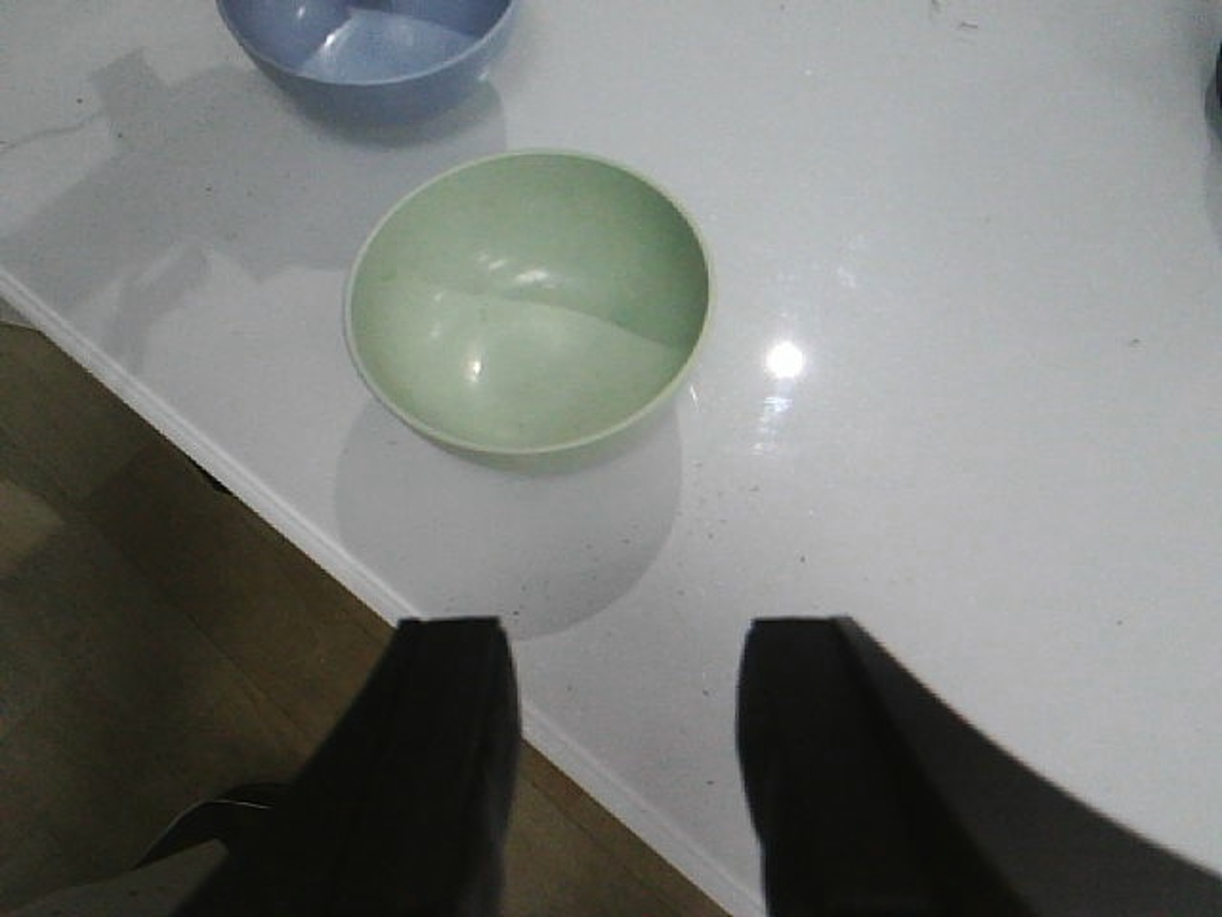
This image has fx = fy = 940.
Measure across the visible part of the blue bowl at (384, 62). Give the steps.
Physical size ~ 10.3 cm
Edge pixels: (254, 62), (491, 62)
Apparent size = 491 - 254 = 237 px
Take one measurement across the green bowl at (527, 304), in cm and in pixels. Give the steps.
Physical size ~ 13.0 cm
Edge pixels: (346, 303), (707, 303)
Apparent size = 707 - 346 = 361 px
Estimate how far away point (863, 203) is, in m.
0.428
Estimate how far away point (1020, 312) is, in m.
0.398
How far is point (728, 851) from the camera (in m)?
0.306
